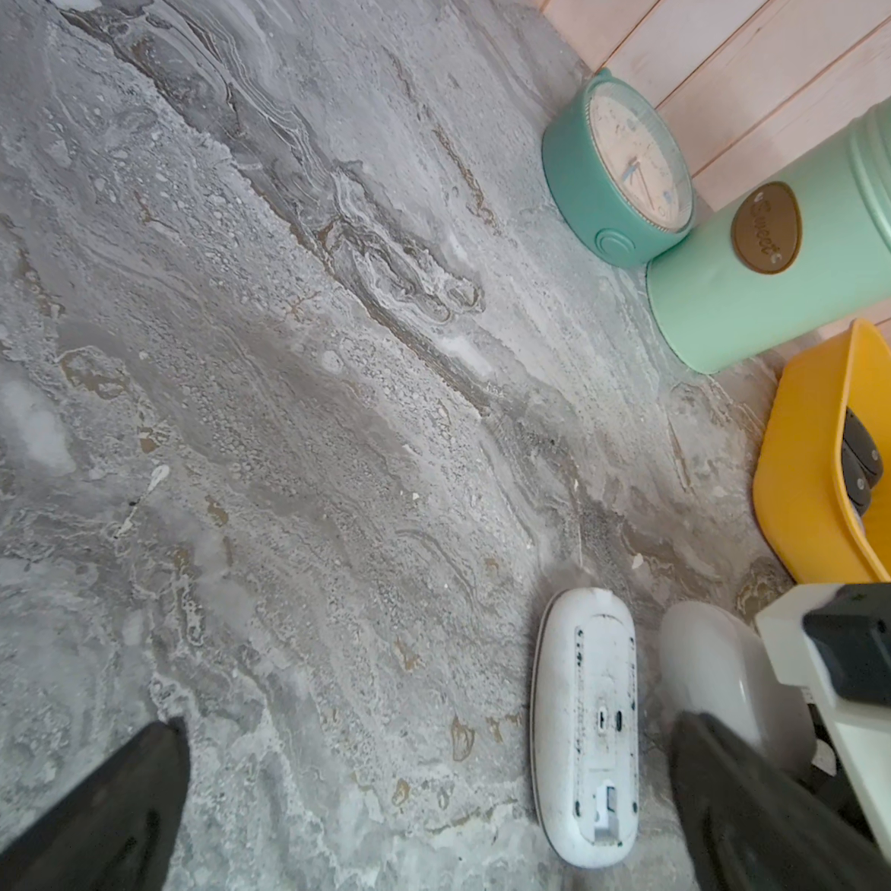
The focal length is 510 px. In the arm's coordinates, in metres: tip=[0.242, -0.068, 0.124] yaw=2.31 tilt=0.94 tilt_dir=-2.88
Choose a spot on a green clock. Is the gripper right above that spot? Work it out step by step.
Green clock: at (616, 173)
Where the gripper would land: (265, 686)
Gap right in the picture ≈ 0.187 m
Gap up in the picture ≈ 0.281 m
Picture right, in the arm's axes = (cos(yaw), sin(yaw)) = (cos(2.31), sin(2.31)) = (-0.674, 0.739)
Picture up, in the arm's axes = (-sin(yaw), cos(yaw)) = (-0.739, -0.674)
Move = gap right * picture right + gap up * picture up = 0.187 * (-0.674, 0.739) + 0.281 * (-0.739, -0.674) = (-0.334, -0.051) m
Target = tip + move = (0.242, -0.068) + (-0.334, -0.051) = (-0.092, -0.119) m
Length of the move = sqrt((-0.334)^2 + (-0.051)^2) = 0.338 m
Lined up (within 0.02 m)? 0.338 >= 0.02, so no
